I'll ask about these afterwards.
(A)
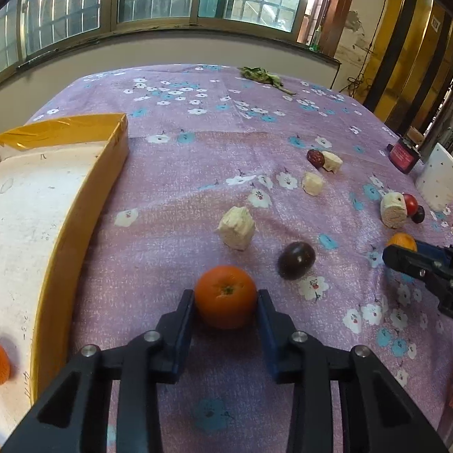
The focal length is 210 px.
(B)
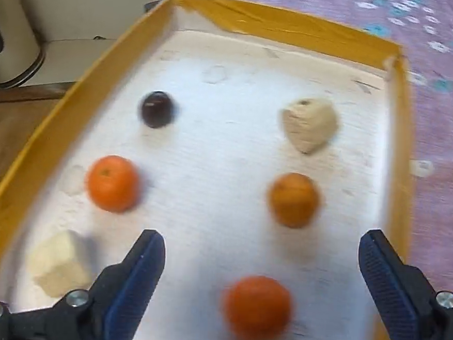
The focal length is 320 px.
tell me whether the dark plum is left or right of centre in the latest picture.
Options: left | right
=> left
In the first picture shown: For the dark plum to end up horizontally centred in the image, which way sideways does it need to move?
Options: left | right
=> left
